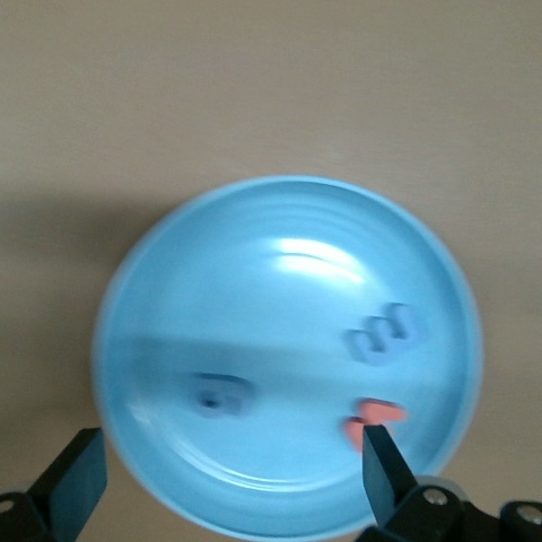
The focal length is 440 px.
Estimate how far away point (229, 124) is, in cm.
23.1
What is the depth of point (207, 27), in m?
0.22
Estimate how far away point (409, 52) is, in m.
0.23
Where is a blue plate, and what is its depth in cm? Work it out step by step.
Position in the image: (289, 313)
Opposite edges: (95, 358), (480, 358)
Size in the image = 480 − 95 = 385 px
True size ≈ 20.0 cm
Distance from the camera = focal length × true size ÷ size in the image = 440 × 20.0 ÷ 385 = 22.9 cm
